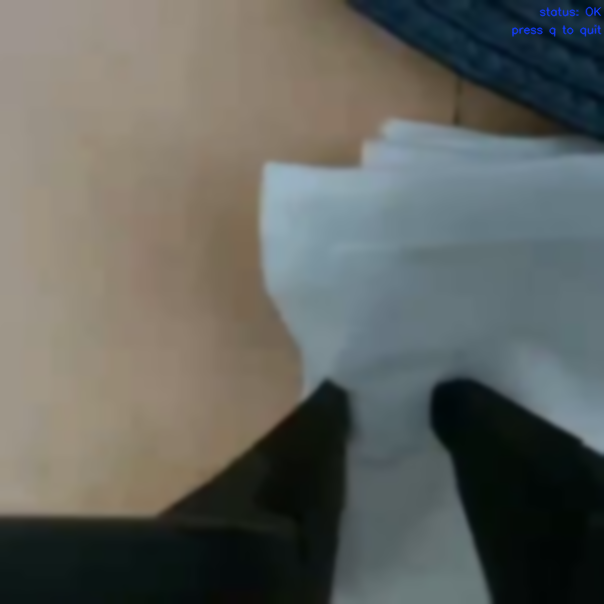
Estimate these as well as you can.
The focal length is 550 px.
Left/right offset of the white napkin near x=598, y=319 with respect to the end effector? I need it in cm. Right by 3.2 centimetres.
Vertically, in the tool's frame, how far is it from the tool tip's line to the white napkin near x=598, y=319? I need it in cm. Up by 2.2 centimetres.
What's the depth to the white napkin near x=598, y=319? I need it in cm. 9.2 centimetres.
